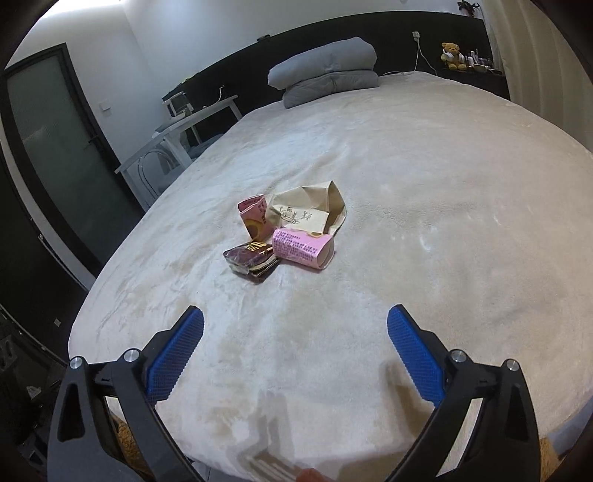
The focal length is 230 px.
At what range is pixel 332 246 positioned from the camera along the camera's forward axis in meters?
0.240

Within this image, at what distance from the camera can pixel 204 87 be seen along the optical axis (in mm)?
1530

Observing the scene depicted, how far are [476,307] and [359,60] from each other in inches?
55.48

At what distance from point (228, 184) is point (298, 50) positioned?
154.7 cm

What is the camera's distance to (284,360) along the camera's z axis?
18.5 centimetres

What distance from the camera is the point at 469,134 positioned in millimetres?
324

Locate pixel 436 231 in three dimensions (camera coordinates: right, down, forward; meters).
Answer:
(0.157, -0.016, 0.213)

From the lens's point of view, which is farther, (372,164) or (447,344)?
(372,164)

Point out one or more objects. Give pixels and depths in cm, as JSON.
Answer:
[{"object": "crumpled brown paper bag", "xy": [308, 213], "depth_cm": 27.6}, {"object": "pink carton", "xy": [254, 219], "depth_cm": 29.5}, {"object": "dark wrapper", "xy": [250, 260], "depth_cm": 25.7}]

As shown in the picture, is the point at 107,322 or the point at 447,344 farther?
the point at 107,322

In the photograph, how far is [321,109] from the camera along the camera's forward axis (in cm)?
82.3

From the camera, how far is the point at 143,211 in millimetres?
1385

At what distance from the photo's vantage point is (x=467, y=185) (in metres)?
0.236

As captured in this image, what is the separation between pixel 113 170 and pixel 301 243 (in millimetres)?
1646

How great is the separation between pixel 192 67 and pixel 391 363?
2.322 meters

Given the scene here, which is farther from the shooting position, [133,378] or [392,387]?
[392,387]

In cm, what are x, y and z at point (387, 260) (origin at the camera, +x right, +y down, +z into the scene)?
(9.4, 1.5, 21.3)

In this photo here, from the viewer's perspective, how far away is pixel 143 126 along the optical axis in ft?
4.623
